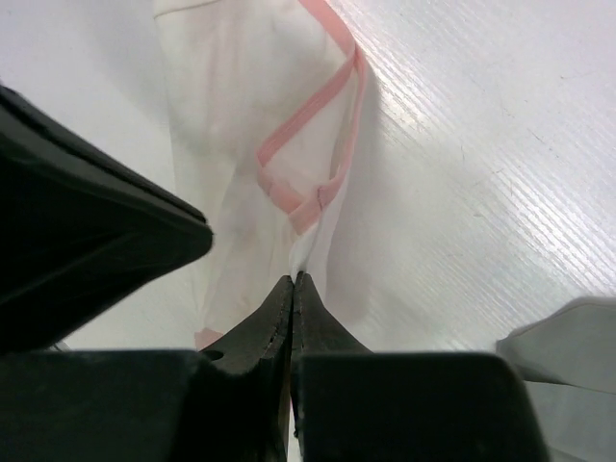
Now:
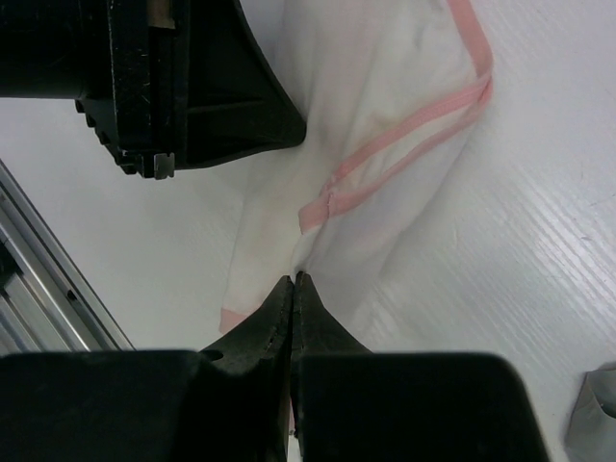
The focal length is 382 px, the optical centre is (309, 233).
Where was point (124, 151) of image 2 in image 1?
moved
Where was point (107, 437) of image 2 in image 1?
on the gripper
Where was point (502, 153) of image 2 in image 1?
[391, 146]
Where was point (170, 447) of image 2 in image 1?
on the gripper
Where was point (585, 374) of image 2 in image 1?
[497, 343]
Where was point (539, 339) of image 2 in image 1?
[453, 316]
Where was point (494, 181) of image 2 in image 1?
[388, 173]
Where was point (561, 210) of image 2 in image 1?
[451, 192]
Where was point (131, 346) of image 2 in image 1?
hidden
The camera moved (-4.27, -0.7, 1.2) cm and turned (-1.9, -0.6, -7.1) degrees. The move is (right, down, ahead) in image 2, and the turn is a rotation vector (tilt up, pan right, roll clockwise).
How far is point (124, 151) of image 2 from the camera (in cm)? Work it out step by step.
Match in image 1: it moved, so can't triangulate
Depth: about 11.6 cm
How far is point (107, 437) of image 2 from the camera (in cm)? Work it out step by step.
Match in image 1: it moves with the camera, so can't triangulate
Depth: about 3.0 cm
